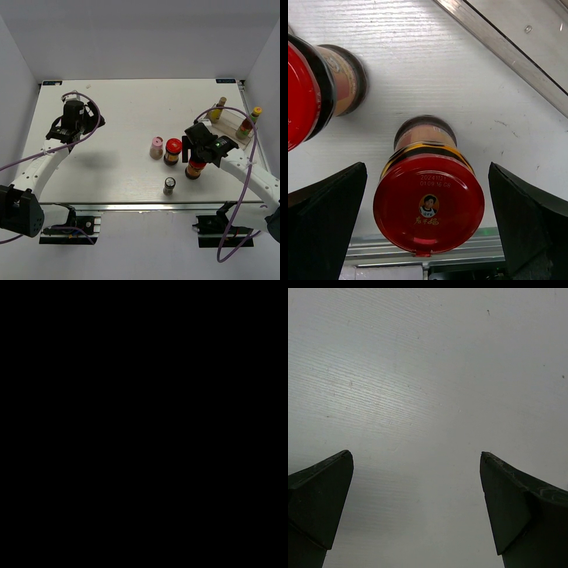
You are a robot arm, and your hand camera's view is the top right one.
Prompt: How far laterally do the gripper fingers have to travel to be aligned with the red-lidded jar at [428, 213], in m?
Response: right 0.002 m

